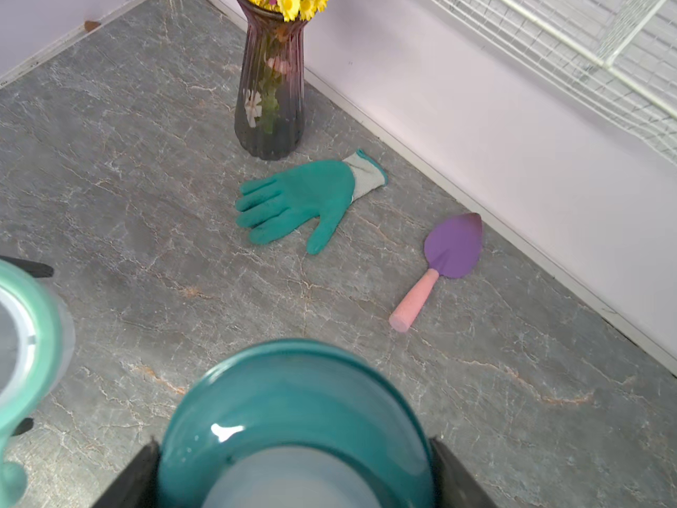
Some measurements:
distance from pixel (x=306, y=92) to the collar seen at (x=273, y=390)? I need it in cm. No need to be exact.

58 centimetres

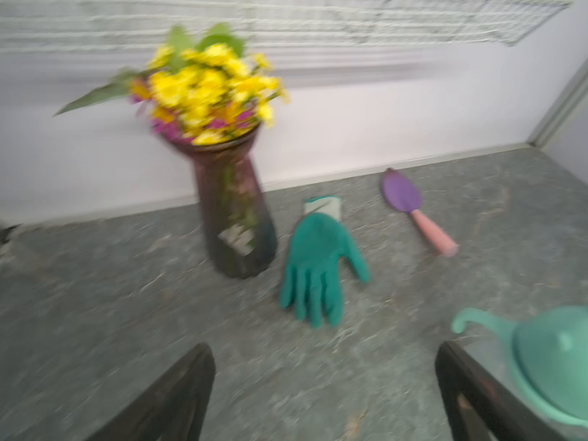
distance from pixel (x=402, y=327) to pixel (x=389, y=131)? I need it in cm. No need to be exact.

36 centimetres

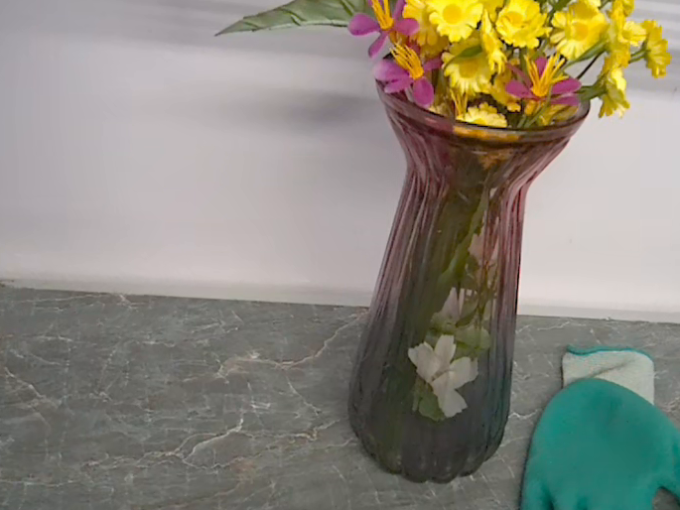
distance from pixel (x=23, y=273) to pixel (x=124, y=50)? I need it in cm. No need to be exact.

19 centimetres

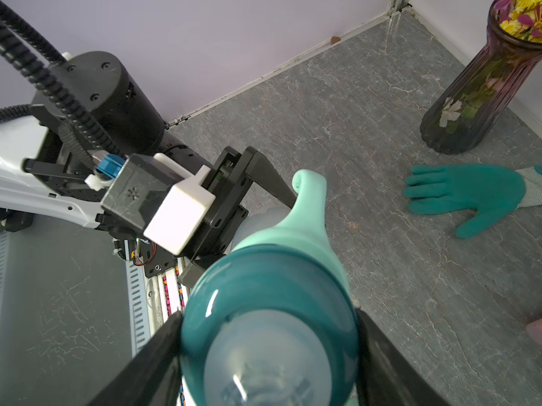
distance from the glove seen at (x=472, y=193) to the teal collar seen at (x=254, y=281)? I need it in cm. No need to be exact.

47 centimetres

